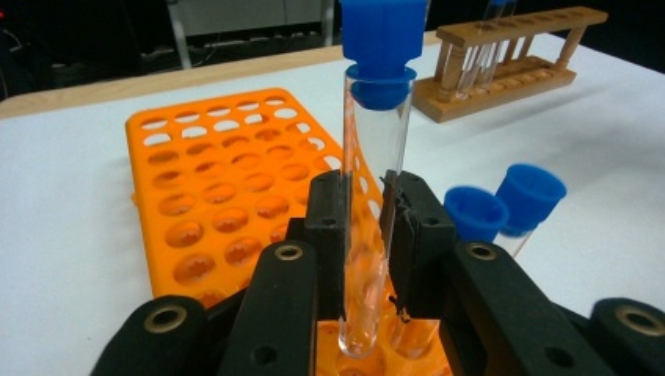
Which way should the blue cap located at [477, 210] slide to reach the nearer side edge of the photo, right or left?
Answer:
right
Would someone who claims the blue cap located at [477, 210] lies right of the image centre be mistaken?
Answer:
no
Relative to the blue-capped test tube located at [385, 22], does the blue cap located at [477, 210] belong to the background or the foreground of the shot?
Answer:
the background
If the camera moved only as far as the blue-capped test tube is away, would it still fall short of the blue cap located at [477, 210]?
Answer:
yes
